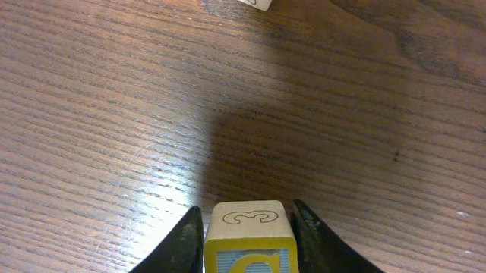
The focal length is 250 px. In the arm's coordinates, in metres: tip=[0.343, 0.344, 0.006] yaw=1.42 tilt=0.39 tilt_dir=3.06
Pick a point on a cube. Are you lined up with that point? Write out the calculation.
Cube: at (250, 245)
Going straight down, the gripper lands at: (240, 225)
Error right in the image ≈ 0.004 m
Error up in the image ≈ 0.002 m
Image right, in the arm's axes = (cos(yaw), sin(yaw)) = (cos(1.42), sin(1.42)) = (0.150, 0.989)
Image up, in the arm's axes = (-sin(yaw), cos(yaw)) = (-0.989, 0.150)
Move = error right * image right + error up * image up = 0.004 * (0.150, 0.989) + 0.002 * (-0.989, 0.150) = (-0.001, 0.004) m
Goal = tip + move = (0.343, 0.344) + (-0.001, 0.004) = (0.342, 0.348) m
Distance to move = sqrt((-0.001)^2 + 0.004^2) = 0.004 m
Lined up (within 0.02 m)? 0.004 < 0.02, so yes
